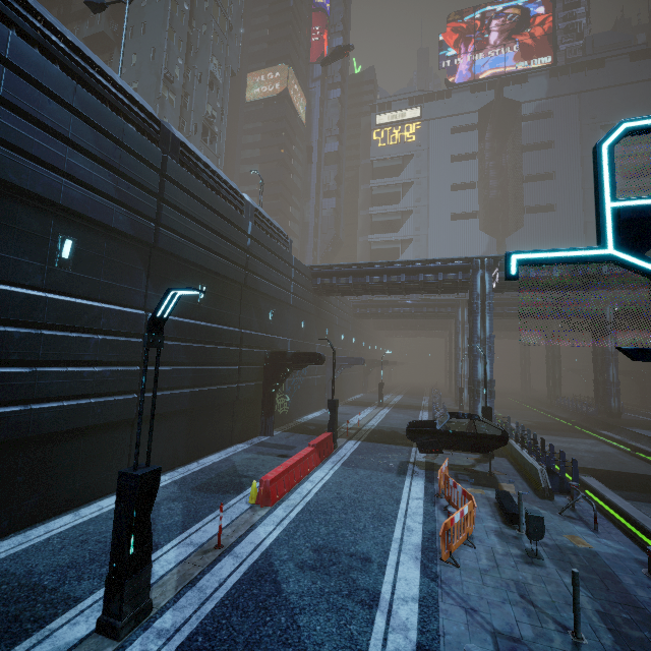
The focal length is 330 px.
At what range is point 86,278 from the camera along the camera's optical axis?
9.56 m

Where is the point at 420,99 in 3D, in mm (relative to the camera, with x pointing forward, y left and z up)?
(68562, -20033, 47672)

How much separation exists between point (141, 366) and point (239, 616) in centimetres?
838

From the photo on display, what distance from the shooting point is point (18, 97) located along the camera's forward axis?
306 inches

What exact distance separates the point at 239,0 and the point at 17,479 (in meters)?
60.5

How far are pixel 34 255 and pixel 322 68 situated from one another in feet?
260

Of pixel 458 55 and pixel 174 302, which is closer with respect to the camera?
pixel 174 302

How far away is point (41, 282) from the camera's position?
27.7 ft

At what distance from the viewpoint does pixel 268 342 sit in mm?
19781

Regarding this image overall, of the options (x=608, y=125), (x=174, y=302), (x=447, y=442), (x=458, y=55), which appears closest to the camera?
(x=174, y=302)

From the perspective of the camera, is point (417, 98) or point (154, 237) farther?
point (417, 98)

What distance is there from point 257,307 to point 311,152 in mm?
57311

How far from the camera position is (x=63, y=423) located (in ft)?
28.8

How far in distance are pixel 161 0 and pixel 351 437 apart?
1648 inches

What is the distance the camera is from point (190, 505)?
387 inches

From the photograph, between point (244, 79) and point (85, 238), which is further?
point (244, 79)

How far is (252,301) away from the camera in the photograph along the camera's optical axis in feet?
60.6

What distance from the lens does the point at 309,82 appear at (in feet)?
221

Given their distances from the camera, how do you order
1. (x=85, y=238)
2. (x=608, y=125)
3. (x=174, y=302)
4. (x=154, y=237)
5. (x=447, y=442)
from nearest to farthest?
(x=174, y=302)
(x=85, y=238)
(x=154, y=237)
(x=447, y=442)
(x=608, y=125)

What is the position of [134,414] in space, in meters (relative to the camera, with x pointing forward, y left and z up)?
(10.89, 6.38, -2.98)

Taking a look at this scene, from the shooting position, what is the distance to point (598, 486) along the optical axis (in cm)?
1388

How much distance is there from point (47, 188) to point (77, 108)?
8.69 feet

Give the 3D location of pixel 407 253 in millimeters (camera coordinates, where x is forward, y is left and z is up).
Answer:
(64938, -16336, 14307)
